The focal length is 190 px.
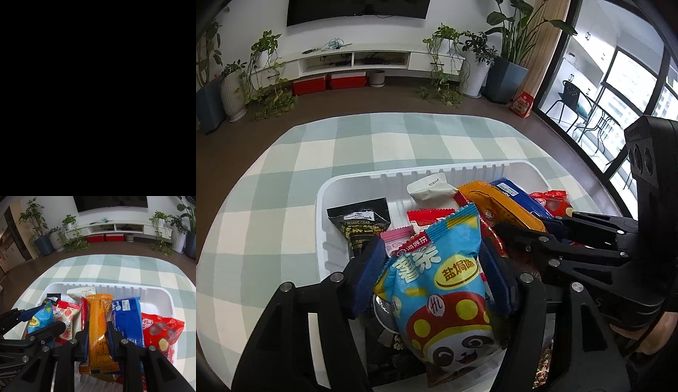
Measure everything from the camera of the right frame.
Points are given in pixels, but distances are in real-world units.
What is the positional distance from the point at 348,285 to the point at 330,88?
6.292 feet

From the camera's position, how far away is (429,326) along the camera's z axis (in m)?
0.079

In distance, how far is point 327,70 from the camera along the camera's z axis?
1182mm

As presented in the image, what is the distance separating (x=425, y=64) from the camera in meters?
1.387

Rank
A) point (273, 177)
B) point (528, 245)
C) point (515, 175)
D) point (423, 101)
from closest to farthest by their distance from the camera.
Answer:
point (528, 245) → point (273, 177) → point (515, 175) → point (423, 101)

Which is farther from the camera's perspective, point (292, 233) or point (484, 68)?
point (484, 68)

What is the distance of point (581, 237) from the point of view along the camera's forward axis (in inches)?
4.92

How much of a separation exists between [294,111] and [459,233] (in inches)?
64.35

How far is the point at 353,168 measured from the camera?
217 millimetres

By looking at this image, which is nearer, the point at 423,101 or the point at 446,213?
the point at 446,213

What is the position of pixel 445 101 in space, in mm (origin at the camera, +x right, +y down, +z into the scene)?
(134, -821, 1543)

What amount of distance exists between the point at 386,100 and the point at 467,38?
3.558 ft

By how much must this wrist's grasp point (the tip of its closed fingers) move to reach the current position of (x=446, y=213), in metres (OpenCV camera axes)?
(0.013, -0.018, 0.023)

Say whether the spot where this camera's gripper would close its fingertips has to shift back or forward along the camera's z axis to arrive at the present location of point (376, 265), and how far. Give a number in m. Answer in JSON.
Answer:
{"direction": "back", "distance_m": 0.035}

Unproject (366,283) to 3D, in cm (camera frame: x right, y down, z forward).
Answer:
(-3.1, 4.3, 7.8)

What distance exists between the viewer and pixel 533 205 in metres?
0.172

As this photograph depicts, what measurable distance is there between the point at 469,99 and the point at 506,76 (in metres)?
0.528

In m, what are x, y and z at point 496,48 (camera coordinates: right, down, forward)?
(0.722, -1.592, 1.499)

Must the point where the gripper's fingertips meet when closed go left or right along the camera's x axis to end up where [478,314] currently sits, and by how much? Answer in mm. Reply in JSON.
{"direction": "right", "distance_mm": 24}

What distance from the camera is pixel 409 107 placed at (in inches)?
53.64

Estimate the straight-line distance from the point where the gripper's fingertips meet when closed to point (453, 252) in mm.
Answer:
35

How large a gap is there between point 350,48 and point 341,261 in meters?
1.757

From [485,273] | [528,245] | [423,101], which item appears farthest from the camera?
[423,101]

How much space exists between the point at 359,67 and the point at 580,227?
179.4 cm

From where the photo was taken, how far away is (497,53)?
1.482 metres

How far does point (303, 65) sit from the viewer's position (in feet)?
3.467
